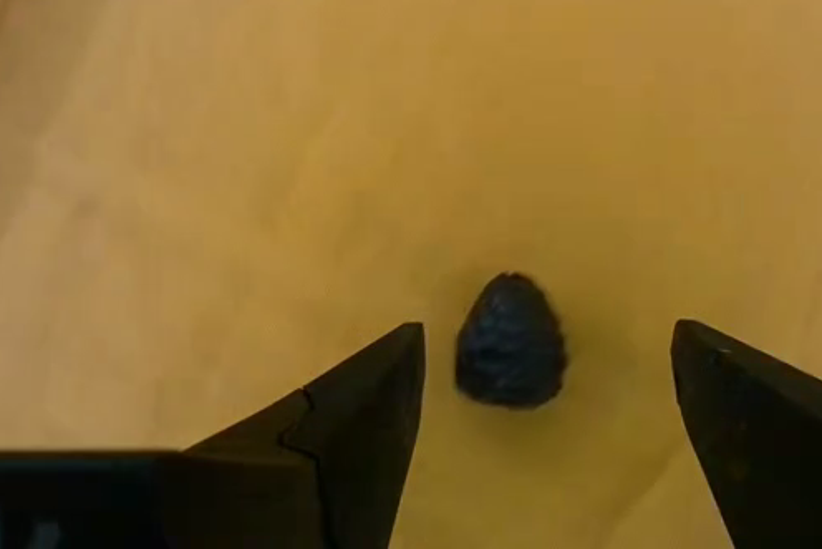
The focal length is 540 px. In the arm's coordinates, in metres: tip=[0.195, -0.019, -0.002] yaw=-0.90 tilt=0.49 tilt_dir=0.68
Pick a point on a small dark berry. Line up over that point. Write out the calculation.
Small dark berry: at (509, 342)
Spot straight below the gripper: (536, 349)
Gap right in the image ≈ -0.005 m
Gap up in the image ≈ 0.002 m
Image right, in the arm's axes = (cos(yaw), sin(yaw)) = (cos(-0.90), sin(-0.90)) = (0.622, -0.783)
Image up, in the arm's axes = (-sin(yaw), cos(yaw)) = (0.783, 0.622)
Move = gap right × image right + gap up × image up = -0.005 × (0.622, -0.783) + 0.002 × (0.783, 0.622) = (-0.002, 0.005) m
Goal = tip + move = (0.195, -0.019) + (-0.002, 0.005) = (0.193, -0.014) m
Length of the move = √((-0.002)² + 0.005²) = 0.005 m
Lined up before moving (within 0.02 m)? 0.005 < 0.02, so yes
